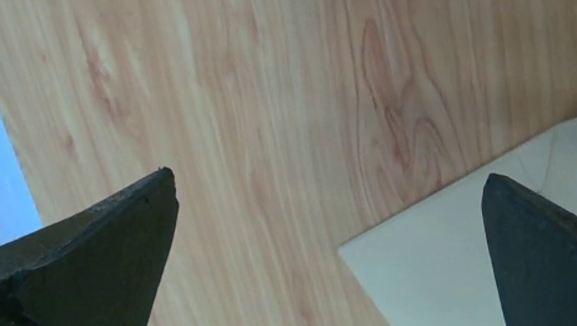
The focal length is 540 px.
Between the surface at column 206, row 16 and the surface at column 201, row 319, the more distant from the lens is the surface at column 201, row 319.
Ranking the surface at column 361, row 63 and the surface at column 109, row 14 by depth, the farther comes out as the surface at column 109, row 14.
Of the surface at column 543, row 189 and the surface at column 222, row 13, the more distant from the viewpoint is the surface at column 222, row 13.
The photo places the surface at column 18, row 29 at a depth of 336 mm.
